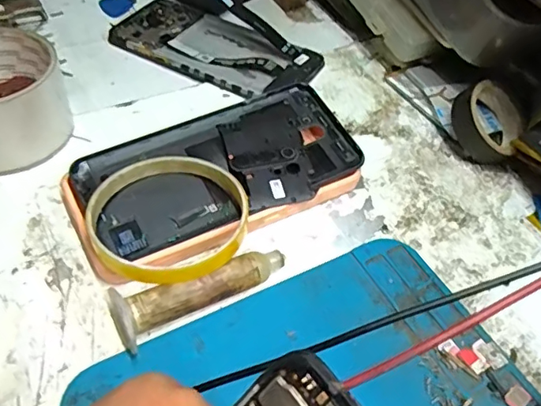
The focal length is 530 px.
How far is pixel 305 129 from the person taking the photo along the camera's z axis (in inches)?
13.28

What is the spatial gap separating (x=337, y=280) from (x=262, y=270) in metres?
0.043

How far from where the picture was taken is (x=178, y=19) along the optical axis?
16.79 inches

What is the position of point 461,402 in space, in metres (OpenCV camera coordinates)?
(0.089, 0.092, 0.245)

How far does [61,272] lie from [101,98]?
0.146 meters

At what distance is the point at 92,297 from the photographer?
267mm

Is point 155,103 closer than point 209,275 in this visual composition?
No

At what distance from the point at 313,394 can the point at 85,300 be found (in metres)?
0.172

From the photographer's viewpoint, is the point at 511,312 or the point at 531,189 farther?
the point at 531,189

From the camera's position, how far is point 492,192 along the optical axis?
1.109 feet

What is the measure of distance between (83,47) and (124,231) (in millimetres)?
191

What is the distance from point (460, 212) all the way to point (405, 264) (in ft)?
0.190

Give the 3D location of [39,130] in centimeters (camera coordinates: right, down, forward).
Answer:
(-13.5, -4.2, 31.1)

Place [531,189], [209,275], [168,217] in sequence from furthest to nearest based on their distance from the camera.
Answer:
[531,189] → [168,217] → [209,275]

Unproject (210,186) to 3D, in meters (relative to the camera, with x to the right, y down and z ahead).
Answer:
(-0.035, -0.010, 0.308)

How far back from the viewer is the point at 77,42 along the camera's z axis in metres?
0.412

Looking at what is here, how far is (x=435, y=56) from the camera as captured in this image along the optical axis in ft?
1.285

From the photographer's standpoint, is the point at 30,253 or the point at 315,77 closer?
the point at 30,253

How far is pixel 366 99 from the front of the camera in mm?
388

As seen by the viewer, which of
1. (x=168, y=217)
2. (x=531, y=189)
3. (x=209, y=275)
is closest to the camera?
(x=209, y=275)

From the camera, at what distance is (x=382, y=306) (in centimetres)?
27.6

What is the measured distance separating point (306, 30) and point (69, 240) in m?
0.267

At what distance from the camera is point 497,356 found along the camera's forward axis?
0.260m
